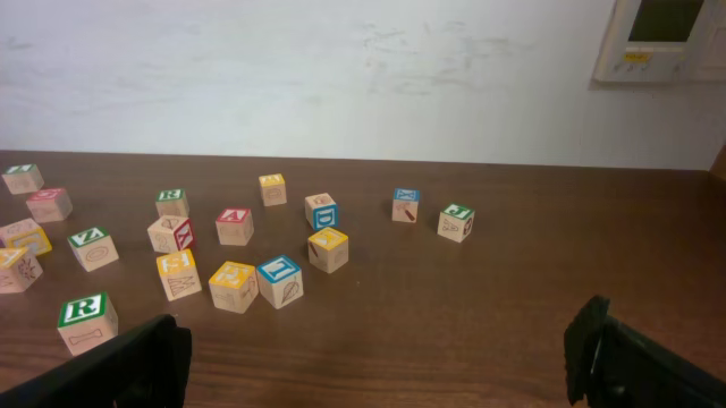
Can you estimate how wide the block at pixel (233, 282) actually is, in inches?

Approximately 1.7 in

